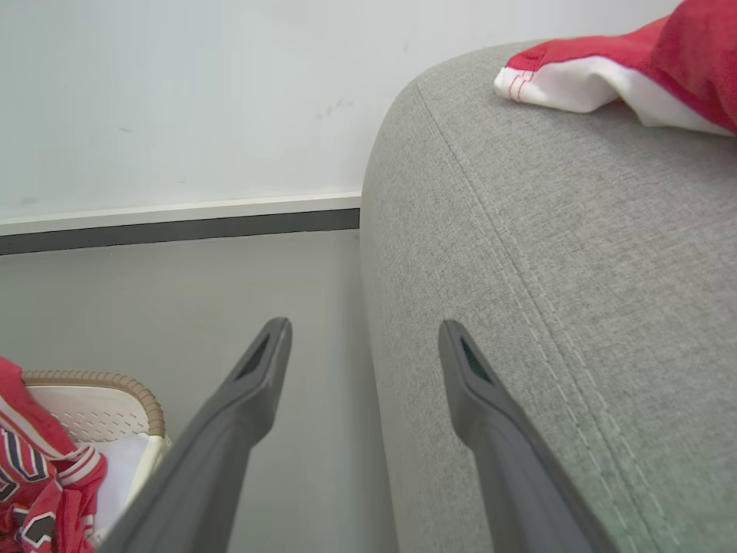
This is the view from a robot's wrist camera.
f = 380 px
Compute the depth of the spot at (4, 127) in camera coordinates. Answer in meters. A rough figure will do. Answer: 0.50 m
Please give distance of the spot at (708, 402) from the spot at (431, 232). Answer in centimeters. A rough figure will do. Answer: 12 cm
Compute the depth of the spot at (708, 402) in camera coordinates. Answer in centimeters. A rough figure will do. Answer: 8 cm
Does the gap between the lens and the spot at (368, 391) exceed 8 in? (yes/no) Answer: Yes
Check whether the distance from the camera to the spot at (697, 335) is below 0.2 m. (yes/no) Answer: Yes
